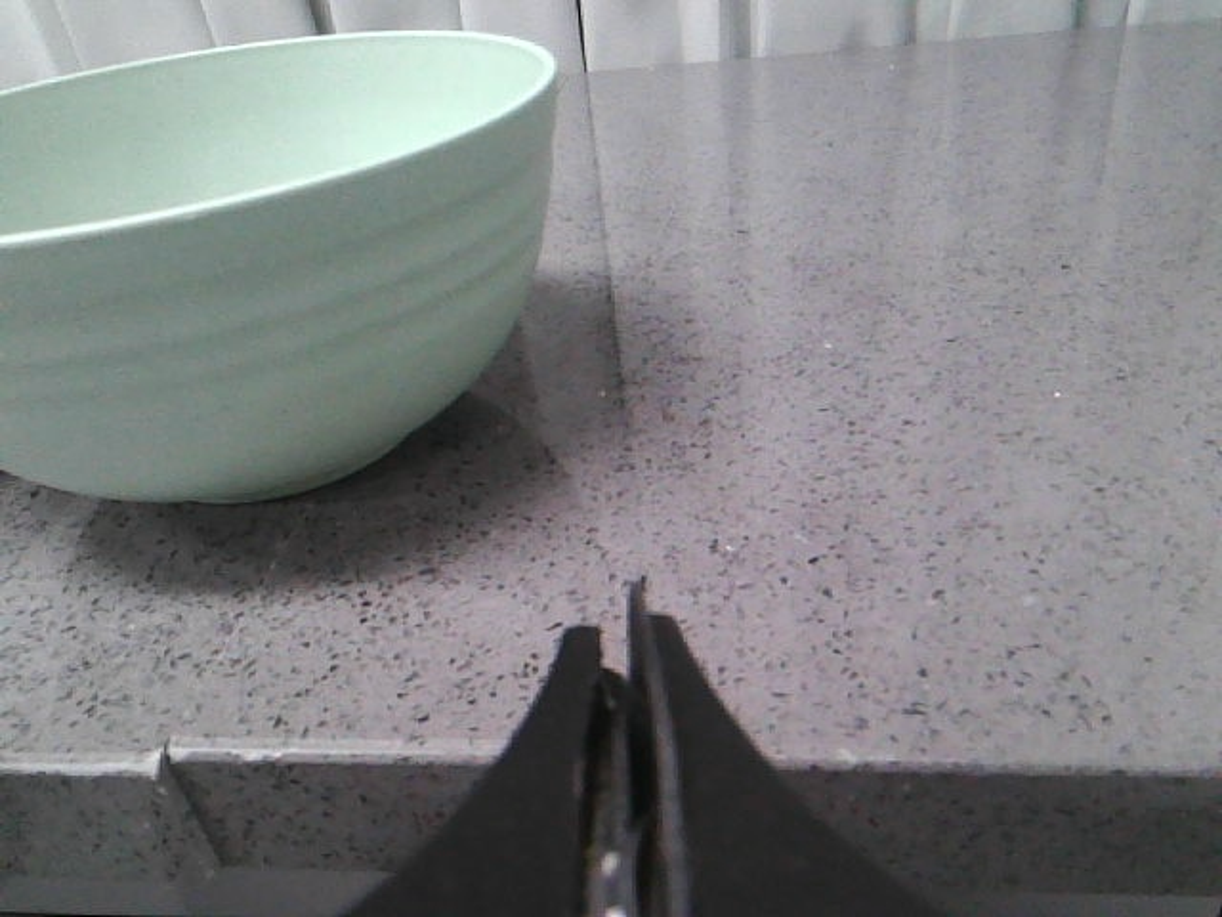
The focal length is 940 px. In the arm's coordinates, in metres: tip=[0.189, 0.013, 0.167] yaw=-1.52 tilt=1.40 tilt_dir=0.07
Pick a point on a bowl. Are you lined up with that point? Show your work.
Bowl: pixel (270, 247)
Going straight down, the gripper lands: below the image
Gap right in the image ≈ -0.062 m
Gap up in the image ≈ 0.090 m
Image right, in the arm's axes = (cos(yaw), sin(yaw)) = (cos(-1.52), sin(-1.52)) = (0.051, -0.999)
Image up, in the arm's axes = (-sin(yaw), cos(yaw)) = (0.999, 0.051)
Move = gap right × image right + gap up × image up = -0.062 × (0.051, -0.999) + 0.090 × (0.999, 0.051) = (0.087, 0.067) m
Goal = tip + move = (0.189, 0.013) + (0.087, 0.067) = (0.276, 0.080) m
Length of the move = √(0.087² + 0.067²) = 0.110 m
Lined up (within 0.02 m)? 0.110 ≥ 0.02, so no
